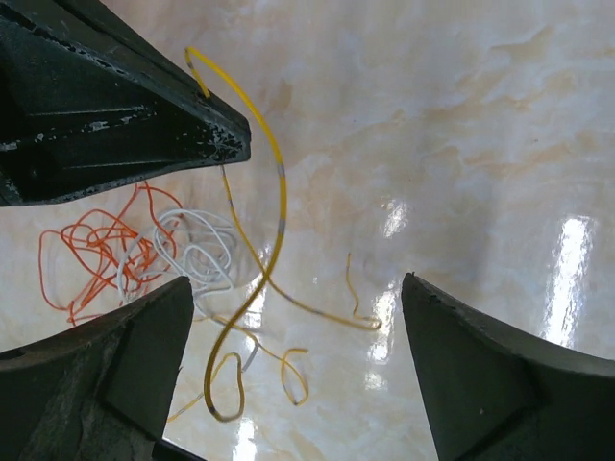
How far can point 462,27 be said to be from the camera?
0.659ft

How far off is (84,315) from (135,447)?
290mm

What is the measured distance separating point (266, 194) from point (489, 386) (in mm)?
196

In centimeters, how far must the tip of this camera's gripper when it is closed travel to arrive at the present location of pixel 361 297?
9.3

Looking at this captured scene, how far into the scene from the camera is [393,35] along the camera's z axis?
216mm

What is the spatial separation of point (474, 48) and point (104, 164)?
190mm

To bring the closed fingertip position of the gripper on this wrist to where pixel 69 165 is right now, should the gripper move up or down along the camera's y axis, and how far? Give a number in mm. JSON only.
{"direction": "up", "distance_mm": 44}

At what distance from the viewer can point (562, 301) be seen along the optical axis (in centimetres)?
18.9

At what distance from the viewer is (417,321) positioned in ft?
0.428

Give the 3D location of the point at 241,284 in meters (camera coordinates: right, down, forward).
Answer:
(-0.047, 0.036, 0.268)

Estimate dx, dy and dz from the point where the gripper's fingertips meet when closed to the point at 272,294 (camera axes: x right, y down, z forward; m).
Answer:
(-0.020, 0.021, 0.109)

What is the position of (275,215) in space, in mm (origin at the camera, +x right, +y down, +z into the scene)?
(-22, -12, 254)

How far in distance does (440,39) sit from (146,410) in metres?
0.221

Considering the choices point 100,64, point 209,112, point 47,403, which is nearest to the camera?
point 47,403

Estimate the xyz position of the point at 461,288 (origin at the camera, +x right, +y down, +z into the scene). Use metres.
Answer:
(0.086, 0.031, 0.208)

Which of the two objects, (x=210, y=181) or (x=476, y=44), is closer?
(x=476, y=44)

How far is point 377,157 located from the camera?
0.734 ft

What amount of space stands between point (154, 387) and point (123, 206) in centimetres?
24.0

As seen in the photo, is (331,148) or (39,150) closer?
(39,150)

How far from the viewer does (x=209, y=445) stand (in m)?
0.289

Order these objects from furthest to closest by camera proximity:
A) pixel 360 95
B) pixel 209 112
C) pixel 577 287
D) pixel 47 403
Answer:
pixel 360 95, pixel 577 287, pixel 209 112, pixel 47 403

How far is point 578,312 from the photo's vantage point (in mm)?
186

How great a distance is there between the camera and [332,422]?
245 millimetres

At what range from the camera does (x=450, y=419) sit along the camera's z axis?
10.2cm

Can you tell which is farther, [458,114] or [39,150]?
[458,114]

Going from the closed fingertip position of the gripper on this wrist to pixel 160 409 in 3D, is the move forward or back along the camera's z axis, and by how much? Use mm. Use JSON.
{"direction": "back", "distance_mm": 35}

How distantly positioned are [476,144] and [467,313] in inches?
5.06
